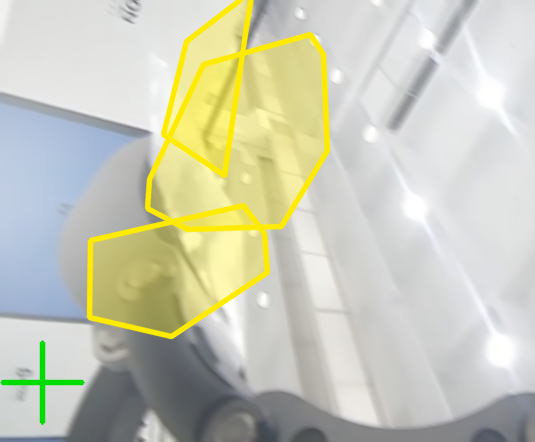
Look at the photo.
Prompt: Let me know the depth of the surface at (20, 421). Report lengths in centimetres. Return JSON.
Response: {"result_cm": 393.6}

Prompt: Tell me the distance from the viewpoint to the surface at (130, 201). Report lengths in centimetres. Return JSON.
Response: {"result_cm": 10.0}

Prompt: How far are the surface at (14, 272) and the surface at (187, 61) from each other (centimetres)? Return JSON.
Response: {"result_cm": 166.5}

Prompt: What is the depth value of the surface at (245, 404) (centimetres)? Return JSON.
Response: {"result_cm": 7.1}

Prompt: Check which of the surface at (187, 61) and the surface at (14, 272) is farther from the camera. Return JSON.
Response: {"result": "surface at (14, 272)"}

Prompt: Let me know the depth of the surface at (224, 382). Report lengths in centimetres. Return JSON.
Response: {"result_cm": 8.0}

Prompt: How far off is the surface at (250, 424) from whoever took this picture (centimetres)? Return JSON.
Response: {"result_cm": 6.8}

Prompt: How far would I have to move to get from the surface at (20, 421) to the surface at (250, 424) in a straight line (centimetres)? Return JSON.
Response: {"result_cm": 447.1}

